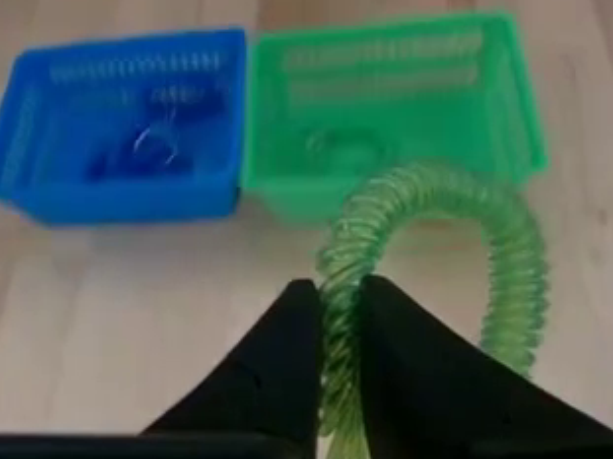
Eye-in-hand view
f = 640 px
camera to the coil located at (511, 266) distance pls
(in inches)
Depth: 4.2 inches.
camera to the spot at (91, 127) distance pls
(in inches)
Depth: 16.8 inches.
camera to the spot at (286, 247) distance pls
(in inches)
Depth: 14.6 inches.
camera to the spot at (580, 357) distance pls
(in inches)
Depth: 12.8 inches.
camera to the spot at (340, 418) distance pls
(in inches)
Depth: 3.9 inches.
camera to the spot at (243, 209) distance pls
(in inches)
Depth: 15.2 inches.
